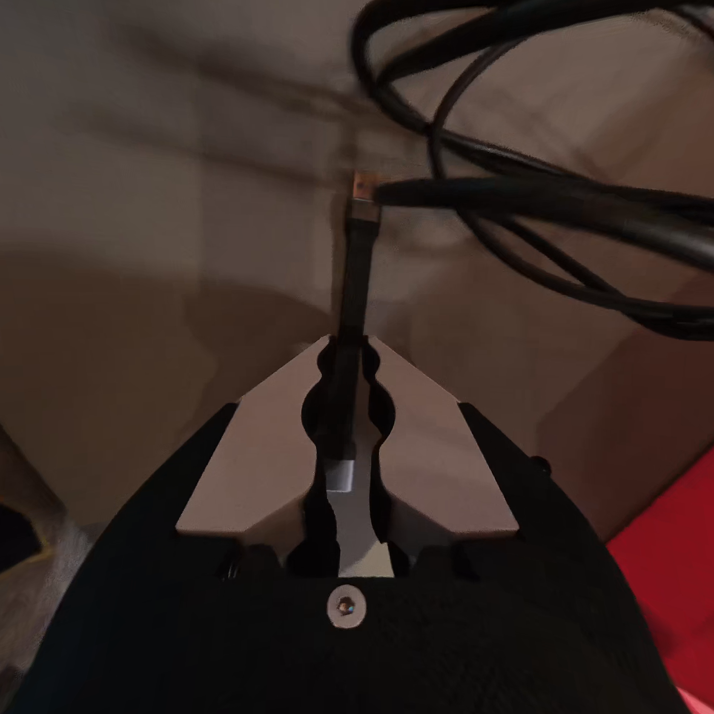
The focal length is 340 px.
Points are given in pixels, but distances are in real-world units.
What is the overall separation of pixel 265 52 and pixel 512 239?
0.448 feet

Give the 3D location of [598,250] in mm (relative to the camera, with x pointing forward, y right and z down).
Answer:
(167, 114, -50)

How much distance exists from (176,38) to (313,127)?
0.07 meters

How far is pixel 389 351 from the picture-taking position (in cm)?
12.1

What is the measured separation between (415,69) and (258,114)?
0.07 metres

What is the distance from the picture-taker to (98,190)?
0.482 ft

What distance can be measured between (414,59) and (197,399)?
0.496ft

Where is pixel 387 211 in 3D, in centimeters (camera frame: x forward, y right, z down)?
(15.8, 1.4, -6.5)

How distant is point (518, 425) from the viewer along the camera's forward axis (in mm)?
165

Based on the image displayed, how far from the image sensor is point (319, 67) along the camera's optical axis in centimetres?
15.5

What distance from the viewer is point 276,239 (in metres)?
0.15

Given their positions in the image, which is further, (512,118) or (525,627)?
(512,118)

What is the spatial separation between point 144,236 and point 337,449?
0.412 feet

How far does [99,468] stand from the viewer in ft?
0.49

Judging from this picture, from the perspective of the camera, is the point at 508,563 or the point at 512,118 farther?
the point at 512,118

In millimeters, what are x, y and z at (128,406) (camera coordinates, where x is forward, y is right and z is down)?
(149, -101, 22)

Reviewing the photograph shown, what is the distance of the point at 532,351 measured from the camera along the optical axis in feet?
0.54

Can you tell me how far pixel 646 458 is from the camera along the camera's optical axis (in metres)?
0.17

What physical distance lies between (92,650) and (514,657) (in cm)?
5.9

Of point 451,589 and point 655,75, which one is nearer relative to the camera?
point 451,589

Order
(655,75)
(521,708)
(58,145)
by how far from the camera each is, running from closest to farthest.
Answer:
(521,708)
(58,145)
(655,75)

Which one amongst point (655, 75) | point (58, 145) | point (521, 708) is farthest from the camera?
point (655, 75)

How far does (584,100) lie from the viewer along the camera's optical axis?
0.17 meters
